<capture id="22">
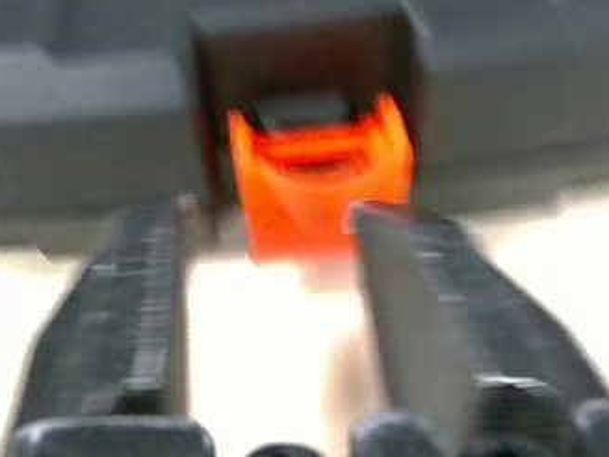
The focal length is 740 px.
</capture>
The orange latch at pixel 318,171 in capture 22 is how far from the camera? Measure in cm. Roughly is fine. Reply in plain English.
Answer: It's 13cm away.
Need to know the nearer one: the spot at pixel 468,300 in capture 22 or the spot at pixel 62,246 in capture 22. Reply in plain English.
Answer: The spot at pixel 468,300 in capture 22 is the nearer one.
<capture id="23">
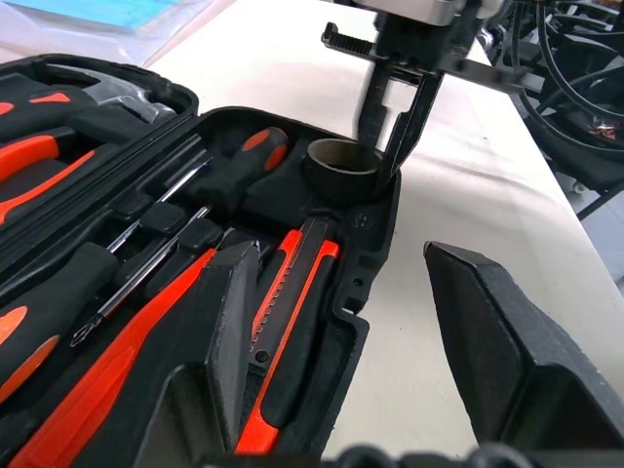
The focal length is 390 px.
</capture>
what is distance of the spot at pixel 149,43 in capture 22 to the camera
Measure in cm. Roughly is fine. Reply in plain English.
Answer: Its depth is about 12cm.
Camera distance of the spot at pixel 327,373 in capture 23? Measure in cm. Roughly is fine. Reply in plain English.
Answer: The camera is 14cm from the spot at pixel 327,373 in capture 23.
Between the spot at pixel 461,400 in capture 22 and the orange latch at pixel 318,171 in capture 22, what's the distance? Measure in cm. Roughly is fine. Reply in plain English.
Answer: ~7cm
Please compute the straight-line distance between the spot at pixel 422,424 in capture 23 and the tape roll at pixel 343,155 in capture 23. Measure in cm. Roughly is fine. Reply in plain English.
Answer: Roughly 16cm in a straight line.
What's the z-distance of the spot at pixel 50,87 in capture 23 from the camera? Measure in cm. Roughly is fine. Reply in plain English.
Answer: 24cm from the camera.
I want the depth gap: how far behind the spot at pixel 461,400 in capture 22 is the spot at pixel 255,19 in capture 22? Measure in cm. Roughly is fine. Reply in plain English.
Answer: 5cm more distance.
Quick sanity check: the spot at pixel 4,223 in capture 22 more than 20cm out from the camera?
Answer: Nope.
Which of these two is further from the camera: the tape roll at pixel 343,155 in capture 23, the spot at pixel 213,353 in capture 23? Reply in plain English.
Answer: It would be the tape roll at pixel 343,155 in capture 23.
